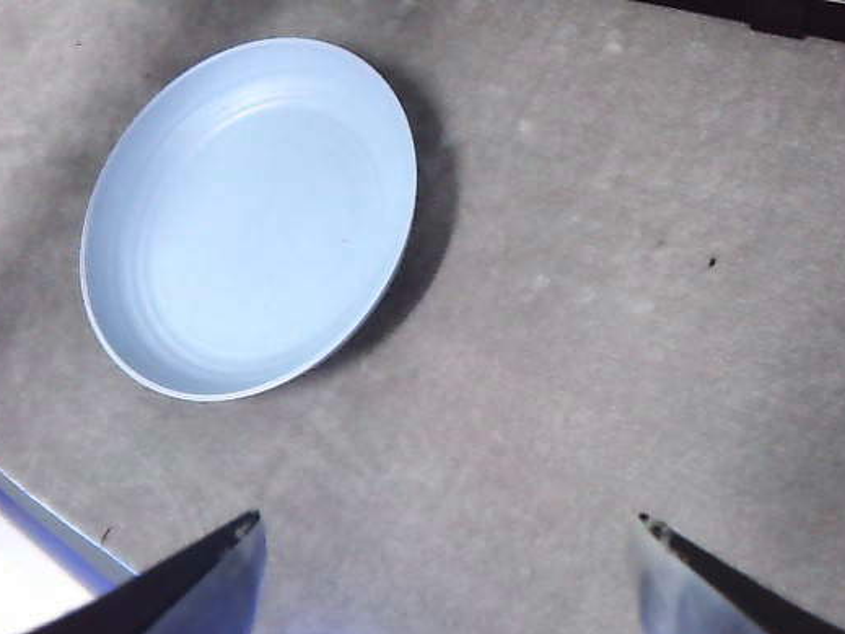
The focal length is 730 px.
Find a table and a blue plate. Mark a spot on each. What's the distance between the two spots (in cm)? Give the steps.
Table: at (642, 359), depth ≈ 31.7 cm
Blue plate: at (251, 212), depth ≈ 40.3 cm
Offset across the image ≈ 21.0 cm
Depth offset = 40.3 - 31.7 = 8.6 cm
Distance = sqrt(offset across the image^2 + depth offset^2) = sqrt(21.0^2 + 8.6^2) = 22.7 cm
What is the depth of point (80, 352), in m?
0.422
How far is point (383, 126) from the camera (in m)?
0.373
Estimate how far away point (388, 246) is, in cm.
36.5
